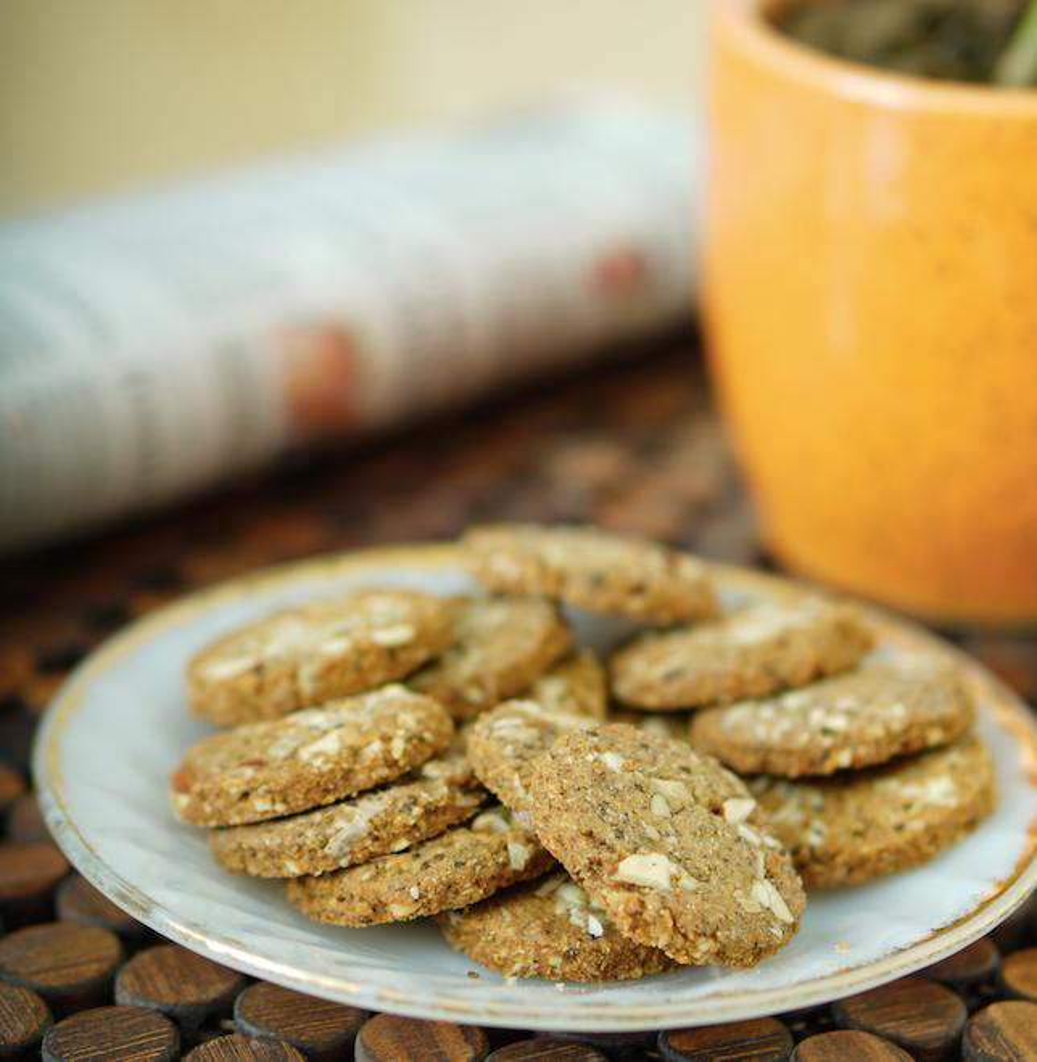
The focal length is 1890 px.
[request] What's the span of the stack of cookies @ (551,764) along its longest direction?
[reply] It measures roughly 13.6 centimeters.
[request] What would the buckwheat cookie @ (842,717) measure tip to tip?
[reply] 5.0 centimeters, roughly.
